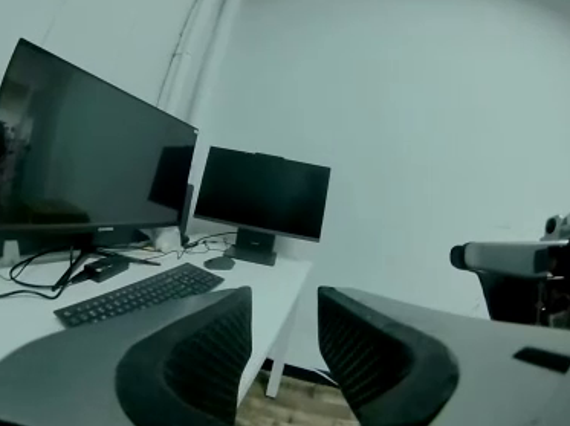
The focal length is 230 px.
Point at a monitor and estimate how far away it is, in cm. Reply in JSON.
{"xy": [271, 196], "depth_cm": 94.7}
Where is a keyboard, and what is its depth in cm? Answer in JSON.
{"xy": [185, 280], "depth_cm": 54.4}
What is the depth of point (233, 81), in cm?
133.0
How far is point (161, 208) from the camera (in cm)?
69.1
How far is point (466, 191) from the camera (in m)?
1.03
